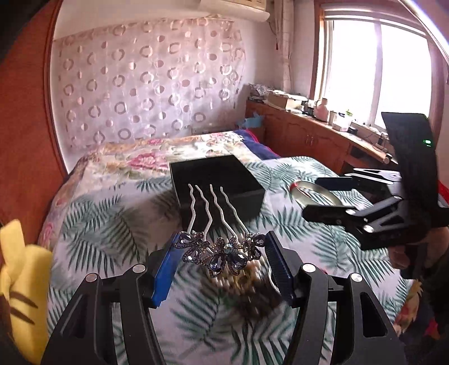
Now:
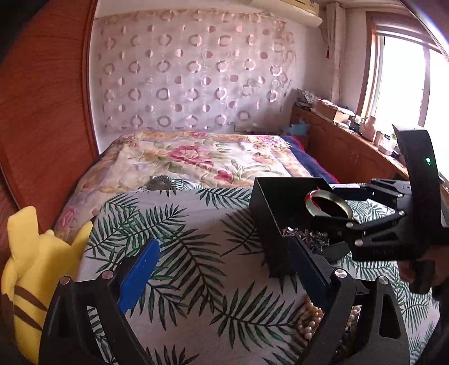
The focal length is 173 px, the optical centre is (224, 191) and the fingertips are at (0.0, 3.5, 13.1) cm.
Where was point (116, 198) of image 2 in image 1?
[78, 199]
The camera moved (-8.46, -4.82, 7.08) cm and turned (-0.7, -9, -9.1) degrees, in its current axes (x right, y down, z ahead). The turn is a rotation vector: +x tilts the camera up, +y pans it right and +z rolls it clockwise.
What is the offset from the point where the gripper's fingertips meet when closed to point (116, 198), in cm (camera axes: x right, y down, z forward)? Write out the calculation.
Match in image 1: (78, 199)
Lens distortion: too large to triangulate
Depth ≈ 26.1 cm
Right of the camera ≈ -19.0 cm
Down from the camera ≈ 1.3 cm
Offset = (right, down, depth) - fingertips = (-19.0, 1.3, 26.1) - (0.0, 3.5, 13.1) = (-19.0, -2.2, 13.0) cm
If I closed now, would that point be between the fingertips? no
